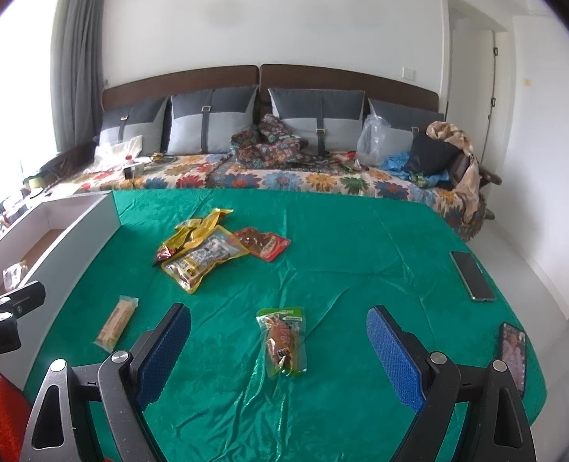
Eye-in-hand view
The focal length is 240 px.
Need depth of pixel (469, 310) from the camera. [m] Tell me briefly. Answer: In camera coordinates, pixel (469, 310) has a depth of 0.341 metres.
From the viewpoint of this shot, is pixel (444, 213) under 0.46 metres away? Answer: No
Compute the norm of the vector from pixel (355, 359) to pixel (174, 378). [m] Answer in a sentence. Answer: The actual distance between pixel (355, 359) and pixel (174, 378) is close to 0.237 metres.
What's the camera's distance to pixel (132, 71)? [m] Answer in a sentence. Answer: From the look of it, pixel (132, 71) is 1.291 metres from the camera.
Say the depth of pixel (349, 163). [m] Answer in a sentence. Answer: From the look of it, pixel (349, 163) is 1.214 metres from the camera.
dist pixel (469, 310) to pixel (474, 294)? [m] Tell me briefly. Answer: The distance separating pixel (469, 310) and pixel (474, 294) is roughly 0.049 metres.
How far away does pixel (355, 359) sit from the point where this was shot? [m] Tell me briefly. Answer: In camera coordinates, pixel (355, 359) has a depth of 0.284 metres.
